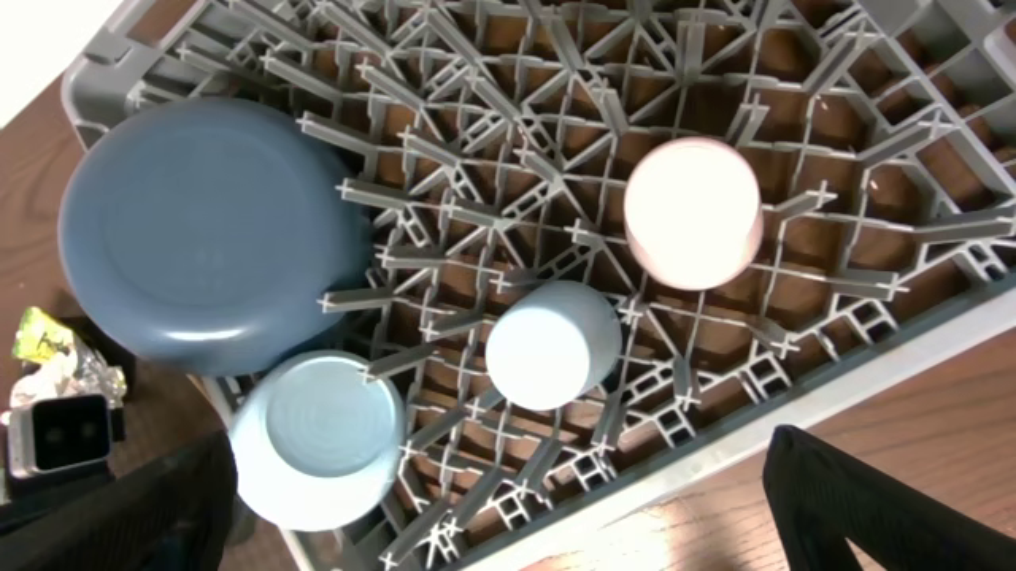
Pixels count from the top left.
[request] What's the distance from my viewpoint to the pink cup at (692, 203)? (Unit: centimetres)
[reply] I'd say 23.0 centimetres.
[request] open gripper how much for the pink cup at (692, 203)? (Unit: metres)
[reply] I'd estimate 0.058 metres.
